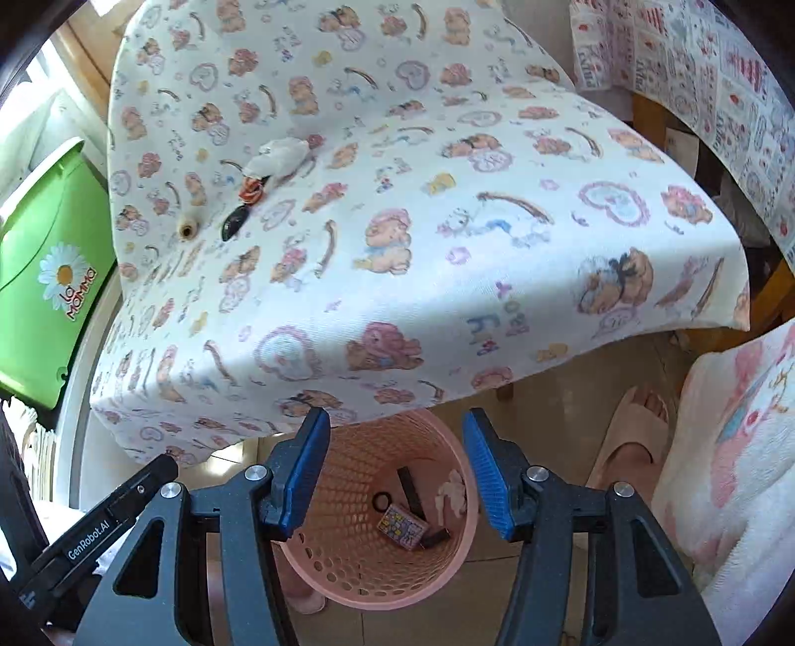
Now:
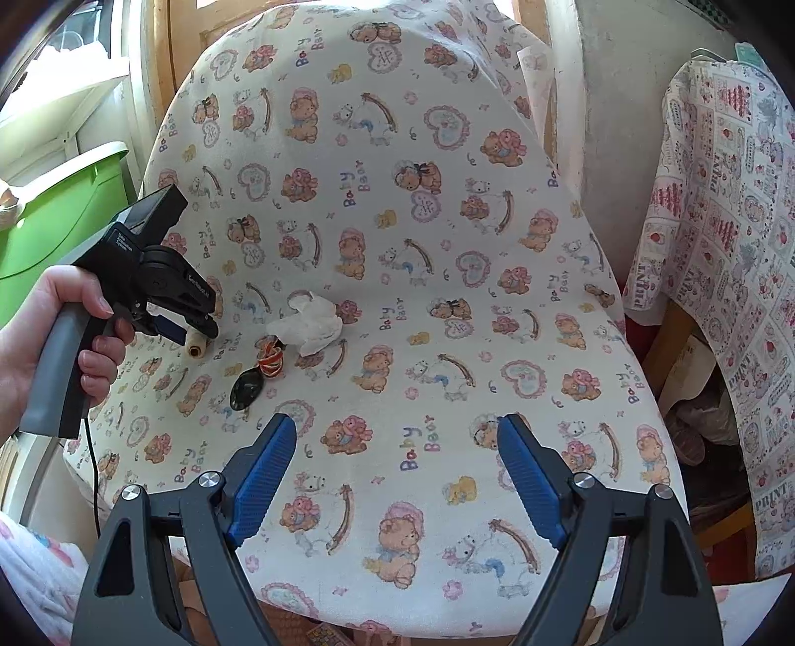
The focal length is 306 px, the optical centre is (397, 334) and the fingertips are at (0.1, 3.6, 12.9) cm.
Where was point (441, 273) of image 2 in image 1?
[386, 86]
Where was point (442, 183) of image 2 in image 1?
[358, 16]
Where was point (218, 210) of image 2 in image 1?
[180, 114]
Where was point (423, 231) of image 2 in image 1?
[357, 57]
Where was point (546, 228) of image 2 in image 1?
[461, 22]
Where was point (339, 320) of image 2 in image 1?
[305, 143]
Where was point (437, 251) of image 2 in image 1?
[376, 70]
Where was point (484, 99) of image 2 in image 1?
out of view
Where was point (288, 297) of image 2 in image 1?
[258, 150]
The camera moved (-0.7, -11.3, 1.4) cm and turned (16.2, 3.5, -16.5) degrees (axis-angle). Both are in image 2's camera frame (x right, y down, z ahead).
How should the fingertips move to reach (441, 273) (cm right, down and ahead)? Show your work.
Same point in image 1: (386, 86)
Lens distortion: too large to triangulate
Depth ≈ 27.5 cm
Right of the camera ≈ 4.1 cm
Down from the camera ≈ -5.7 cm
From the fingertips = (right, down, depth) - fingertips = (4.1, -5.7, 27.5) - (0.1, 3.6, 12.9) = (4.0, -9.3, 14.6) cm
Between the fingers? no
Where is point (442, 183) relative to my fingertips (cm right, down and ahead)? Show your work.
Same point in image 1: (358, 16)
Lens distortion: too large to triangulate
Depth ≈ 22.0 cm
Right of the camera ≈ 3.6 cm
Down from the camera ≈ -12.1 cm
From the fingertips = (right, down, depth) - fingertips = (3.6, -12.1, 22.0) - (0.1, 3.6, 12.9) = (3.5, -15.7, 9.1) cm
Between the fingers? no
